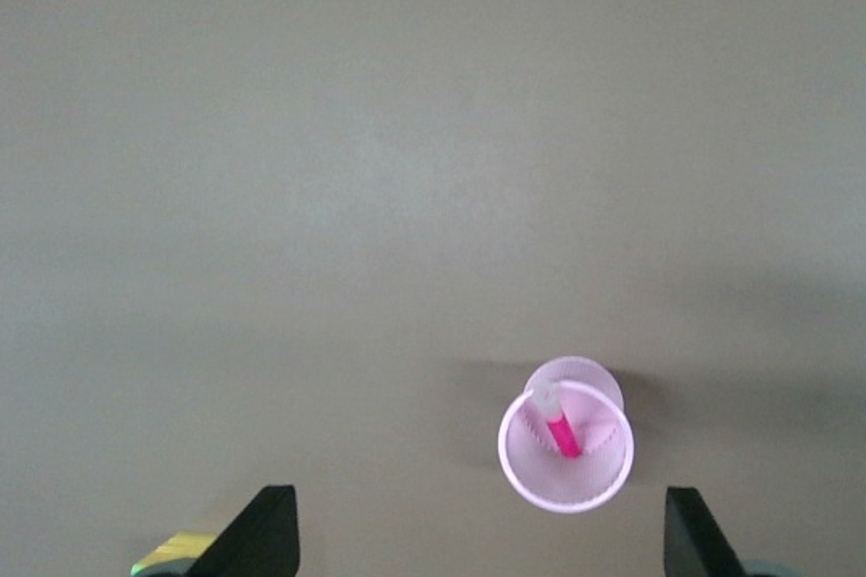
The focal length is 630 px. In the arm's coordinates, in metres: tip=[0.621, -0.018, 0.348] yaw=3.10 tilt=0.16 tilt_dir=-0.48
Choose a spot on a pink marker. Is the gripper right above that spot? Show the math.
Pink marker: pixel (545, 395)
Where the gripper would land: (571, 358)
Gap right in the picture ≈ -0.010 m
Gap up in the picture ≈ -0.010 m
Picture right, in the arm's axes = (cos(yaw), sin(yaw)) = (cos(3.10), sin(3.10)) = (-0.999, 0.042)
Picture up, in the arm's axes = (-sin(yaw), cos(yaw)) = (-0.042, -0.999)
Move = gap right · picture right + gap up · picture up = -0.010 · (-0.999, 0.042) + (-0.010) · (-0.042, -0.999) = (0.010, 0.010) m
Target = tip + move = (0.621, -0.018) + (0.010, 0.010) = (0.631, -0.008) m
Length of the move = √(0.010² + 0.010²) = 0.014 m
Lined up (within 0.02 m)? 0.014 < 0.02, so yes
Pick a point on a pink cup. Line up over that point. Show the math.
Pink cup: pixel (560, 484)
Where the gripper would land: (571, 358)
Gap right in the picture ≈ -0.005 m
Gap up in the picture ≈ -0.084 m
Picture right, in the arm's axes = (cos(yaw), sin(yaw)) = (cos(3.10), sin(3.10)) = (-0.999, 0.042)
Picture up, in the arm's axes = (-sin(yaw), cos(yaw)) = (-0.042, -0.999)
Move = gap right · picture right + gap up · picture up = -0.005 · (-0.999, 0.042) + (-0.084) · (-0.042, -0.999) = (0.009, 0.084) m
Target = tip + move = (0.621, -0.018) + (0.009, 0.084) = (0.630, 0.066) m
Length of the move = √(0.009² + 0.084²) = 0.084 m
Lined up to begin with (within 0.02 m)? 0.084 ≥ 0.02, so no
